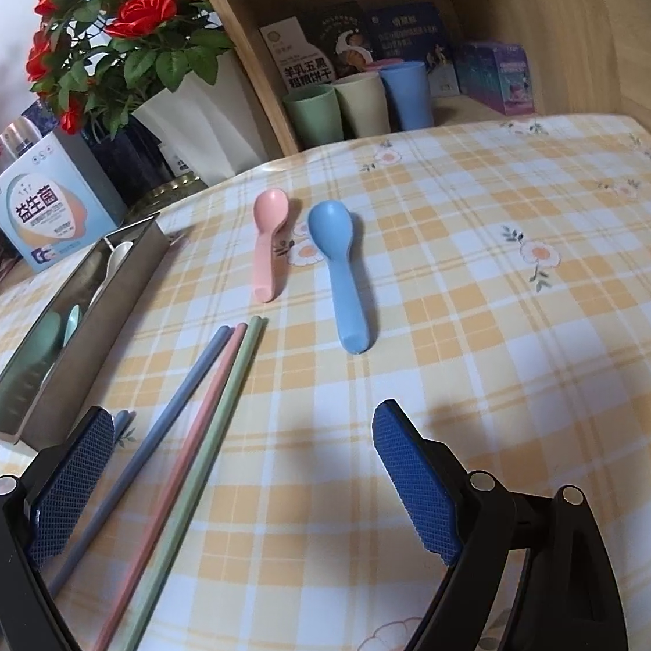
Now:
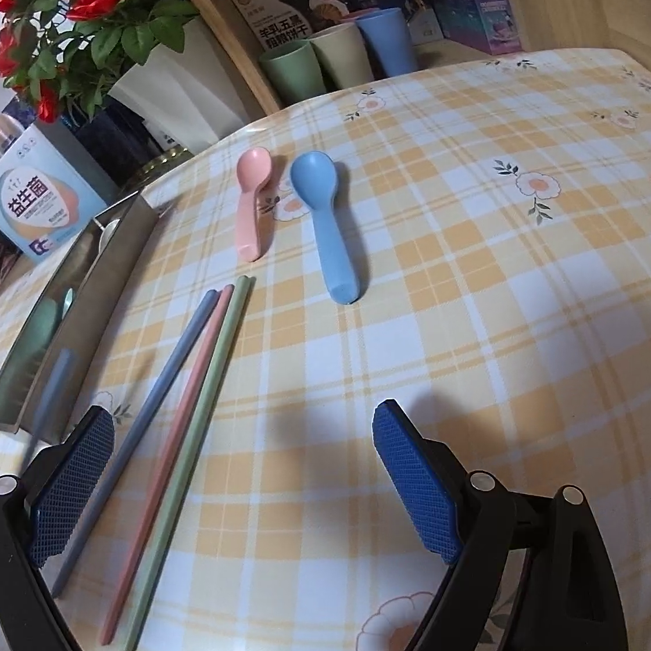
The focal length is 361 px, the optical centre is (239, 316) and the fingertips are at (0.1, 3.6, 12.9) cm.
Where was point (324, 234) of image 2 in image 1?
[339, 284]
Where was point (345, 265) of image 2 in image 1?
[358, 316]
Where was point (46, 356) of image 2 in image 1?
[50, 370]
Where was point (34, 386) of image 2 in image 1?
[36, 399]
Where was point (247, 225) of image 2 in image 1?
[263, 266]
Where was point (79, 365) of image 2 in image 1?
[81, 382]
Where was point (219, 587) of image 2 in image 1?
[221, 610]
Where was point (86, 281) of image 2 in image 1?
[96, 300]
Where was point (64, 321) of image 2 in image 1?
[72, 337]
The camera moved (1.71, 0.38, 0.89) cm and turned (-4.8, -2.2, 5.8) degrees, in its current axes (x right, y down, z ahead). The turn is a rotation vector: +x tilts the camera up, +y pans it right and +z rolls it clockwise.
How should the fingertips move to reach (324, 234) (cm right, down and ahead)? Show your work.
Same point in image 1: (339, 284)
Lens distortion: small
Without the rotation = (339, 284) rotated by (4.8, 2.2, -5.8) degrees = (350, 242)
Parallax in x = 350 - 324 = 26 px
Pixels from centre = 350 - 239 = 111 px
Depth = (focal length * move right - pixels from centre * move ahead) / parallax = (361 * 1.71 - 111 * 0.89) / 26 = (617.31 - 98.79) / 26 = 518.52 / 26 = 19.9 cm
Right of the camera ~ 4.8 cm
Down from the camera ~ -4.7 cm
Offset = (right, down, depth) - fingertips = (4.8, -4.7, 19.9) - (0.1, 3.6, 12.9) = (4.7, -8.3, 7.0) cm
If I closed now, would that point be between the fingertips? no
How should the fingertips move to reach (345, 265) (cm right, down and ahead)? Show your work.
Same point in image 1: (358, 316)
Lens distortion: small
Without the rotation = (358, 316) rotated by (4.8, 2.2, -5.8) degrees = (372, 273)
Parallax in x = 372 - 345 = 27 px
Pixels from centre = 372 - 239 = 133 px
Depth = (focal length * move right - pixels from centre * move ahead) / parallax = (361 * 1.71 - 133 * 0.89) / 27 = (617.31 - 118.37) / 27 = 498.94 / 27 = 18.5 cm
Right of the camera ~ 5.6 cm
Down from the camera ~ -2.7 cm
Offset = (right, down, depth) - fingertips = (5.6, -2.7, 18.5) - (0.1, 3.6, 12.9) = (5.5, -6.3, 5.6) cm
If I closed now, would that point be between the fingertips? no
